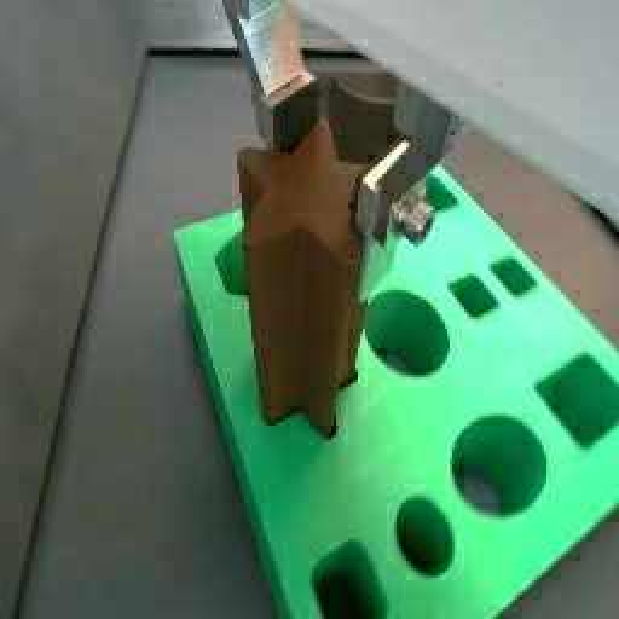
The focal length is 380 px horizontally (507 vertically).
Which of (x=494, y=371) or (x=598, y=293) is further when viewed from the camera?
(x=598, y=293)

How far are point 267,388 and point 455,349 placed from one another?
123mm

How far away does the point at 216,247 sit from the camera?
0.257m

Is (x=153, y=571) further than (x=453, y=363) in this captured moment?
No

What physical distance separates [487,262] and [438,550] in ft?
0.520

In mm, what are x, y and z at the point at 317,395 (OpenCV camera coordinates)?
(7, 28, 171)

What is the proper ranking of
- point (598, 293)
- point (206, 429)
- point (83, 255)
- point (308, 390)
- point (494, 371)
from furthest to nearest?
1. point (598, 293)
2. point (83, 255)
3. point (206, 429)
4. point (494, 371)
5. point (308, 390)

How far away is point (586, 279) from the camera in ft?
1.138

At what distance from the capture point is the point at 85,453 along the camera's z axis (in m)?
0.230

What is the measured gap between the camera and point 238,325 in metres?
0.224

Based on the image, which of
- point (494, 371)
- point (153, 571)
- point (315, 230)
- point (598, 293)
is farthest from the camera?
point (598, 293)

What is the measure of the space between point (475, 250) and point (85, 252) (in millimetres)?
301

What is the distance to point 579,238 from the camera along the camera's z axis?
1.242ft

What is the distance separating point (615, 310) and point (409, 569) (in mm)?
293

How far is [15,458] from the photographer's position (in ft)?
0.677

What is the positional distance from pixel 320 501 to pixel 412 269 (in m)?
0.140

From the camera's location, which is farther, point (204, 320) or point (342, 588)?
point (204, 320)

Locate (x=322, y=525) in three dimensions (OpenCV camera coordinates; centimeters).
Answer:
(0.9, 7.2, 17.0)

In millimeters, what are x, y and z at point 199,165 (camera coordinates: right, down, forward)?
(-107, -115, 393)

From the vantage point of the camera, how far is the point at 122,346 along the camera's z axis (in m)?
0.271

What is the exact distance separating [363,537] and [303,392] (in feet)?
0.182

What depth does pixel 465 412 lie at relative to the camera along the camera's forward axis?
8.07 inches

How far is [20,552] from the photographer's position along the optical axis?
193 millimetres
